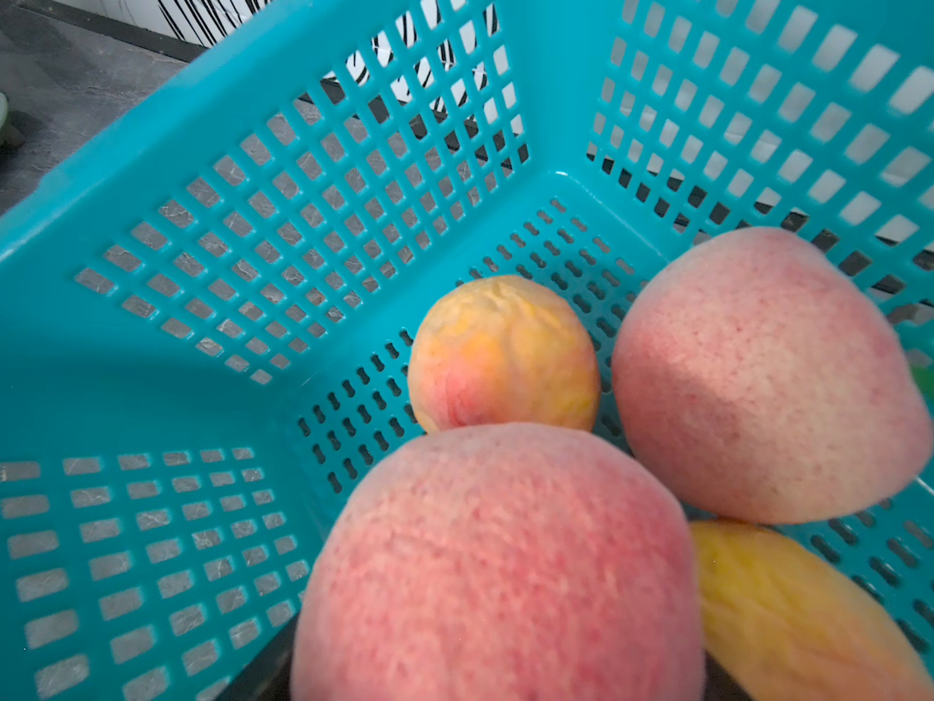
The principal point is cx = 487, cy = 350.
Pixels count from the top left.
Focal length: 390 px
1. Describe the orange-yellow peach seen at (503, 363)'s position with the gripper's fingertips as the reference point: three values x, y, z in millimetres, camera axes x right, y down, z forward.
6, -46, 29
